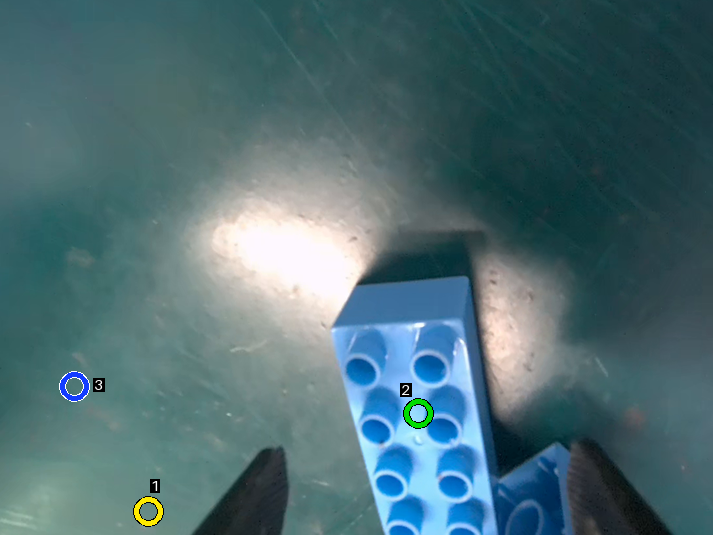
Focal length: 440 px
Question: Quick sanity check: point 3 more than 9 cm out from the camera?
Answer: Yep

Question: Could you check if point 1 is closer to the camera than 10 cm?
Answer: Nope

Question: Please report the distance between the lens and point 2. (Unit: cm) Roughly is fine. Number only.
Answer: 11

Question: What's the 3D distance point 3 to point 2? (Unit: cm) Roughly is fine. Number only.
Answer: 13

